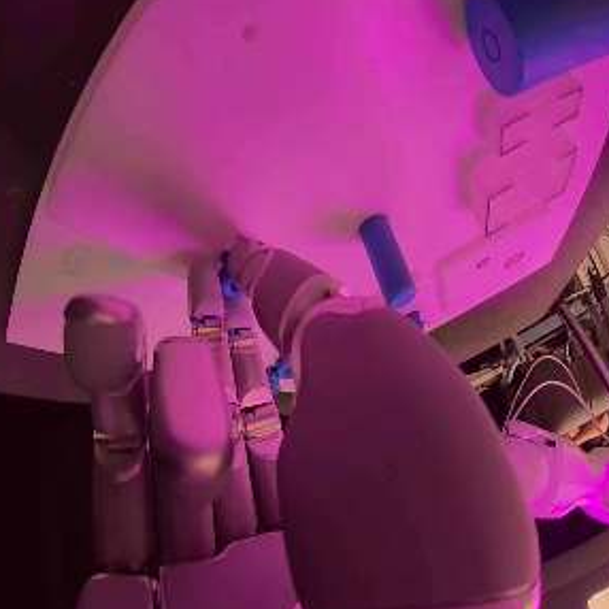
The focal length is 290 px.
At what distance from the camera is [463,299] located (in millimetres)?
293

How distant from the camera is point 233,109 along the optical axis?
94 millimetres

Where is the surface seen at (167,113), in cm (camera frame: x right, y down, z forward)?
(-4.7, -5.5, 8.7)

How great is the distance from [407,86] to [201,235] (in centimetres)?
10.7

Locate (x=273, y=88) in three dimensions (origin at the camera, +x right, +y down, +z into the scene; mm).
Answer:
(-11, -62, 93)

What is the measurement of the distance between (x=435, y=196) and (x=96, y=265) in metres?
0.19

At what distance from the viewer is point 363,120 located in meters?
0.11

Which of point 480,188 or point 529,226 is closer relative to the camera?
point 480,188

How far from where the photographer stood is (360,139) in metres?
0.12

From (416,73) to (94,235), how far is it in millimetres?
146

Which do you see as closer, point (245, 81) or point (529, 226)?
point (245, 81)

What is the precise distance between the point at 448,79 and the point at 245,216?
10.4cm

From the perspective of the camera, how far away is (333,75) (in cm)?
9.5

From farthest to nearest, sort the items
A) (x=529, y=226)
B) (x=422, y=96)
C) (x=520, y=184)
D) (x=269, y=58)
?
(x=529, y=226) > (x=520, y=184) > (x=422, y=96) > (x=269, y=58)

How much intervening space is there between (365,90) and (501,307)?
0.42 metres

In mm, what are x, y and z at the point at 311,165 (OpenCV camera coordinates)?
(3, -50, 124)

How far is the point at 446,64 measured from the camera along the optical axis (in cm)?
9.6

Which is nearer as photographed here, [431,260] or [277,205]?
[277,205]

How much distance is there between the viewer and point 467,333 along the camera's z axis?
0.45 m

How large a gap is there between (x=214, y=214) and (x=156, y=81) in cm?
5.7

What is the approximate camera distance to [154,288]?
0.490ft

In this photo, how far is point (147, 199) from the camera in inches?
4.27

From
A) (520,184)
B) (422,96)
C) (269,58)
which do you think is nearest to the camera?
(269,58)
